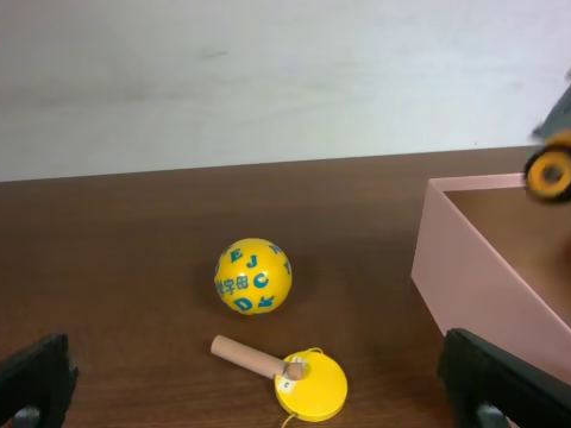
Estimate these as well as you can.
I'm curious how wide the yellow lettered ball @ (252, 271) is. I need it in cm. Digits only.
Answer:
6.5
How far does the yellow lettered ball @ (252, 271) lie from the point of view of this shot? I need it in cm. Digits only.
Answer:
32.0
